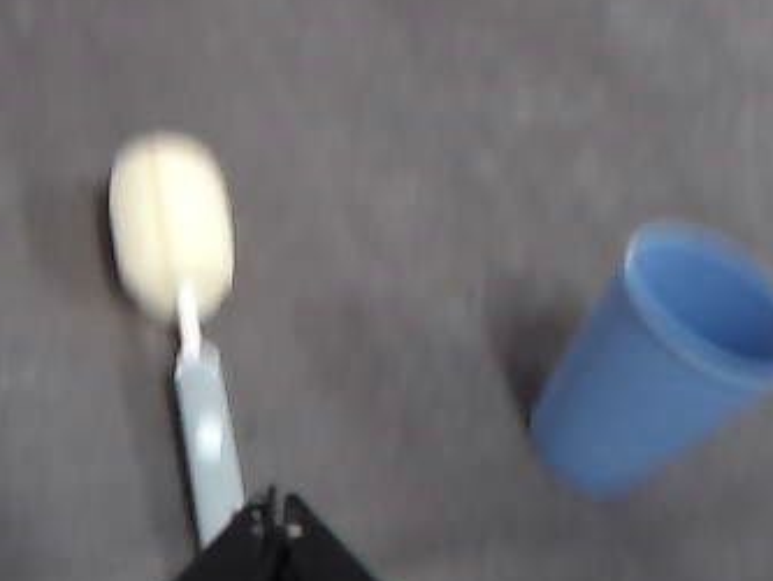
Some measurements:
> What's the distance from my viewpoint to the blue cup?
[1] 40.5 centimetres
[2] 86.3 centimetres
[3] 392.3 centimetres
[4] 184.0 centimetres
[1]
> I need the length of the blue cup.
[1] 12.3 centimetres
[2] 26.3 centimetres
[1]
